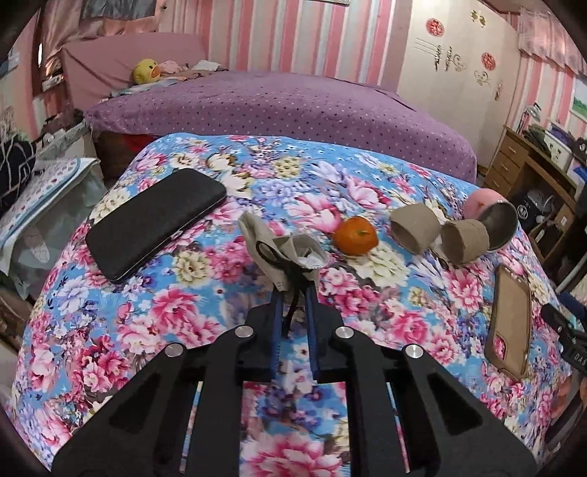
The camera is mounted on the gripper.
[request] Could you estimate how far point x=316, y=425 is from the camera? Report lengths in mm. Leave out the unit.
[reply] 99
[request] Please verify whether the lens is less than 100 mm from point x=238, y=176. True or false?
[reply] False.
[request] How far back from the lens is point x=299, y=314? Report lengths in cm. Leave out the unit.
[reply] 15.5
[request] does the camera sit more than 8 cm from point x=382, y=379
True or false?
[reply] False.
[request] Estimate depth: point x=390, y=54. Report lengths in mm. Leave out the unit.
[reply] 1790
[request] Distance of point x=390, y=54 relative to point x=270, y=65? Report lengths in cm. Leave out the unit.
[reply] 141.7
